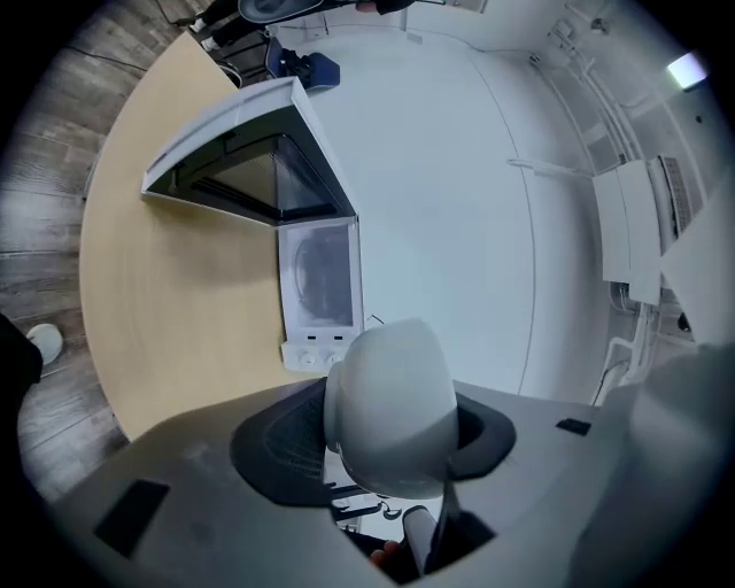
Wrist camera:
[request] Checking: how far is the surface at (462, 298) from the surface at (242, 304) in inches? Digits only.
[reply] 39.8
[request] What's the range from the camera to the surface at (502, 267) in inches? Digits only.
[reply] 35.4
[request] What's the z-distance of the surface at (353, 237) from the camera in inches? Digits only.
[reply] 16.5
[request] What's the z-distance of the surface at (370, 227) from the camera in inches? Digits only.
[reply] 36.0
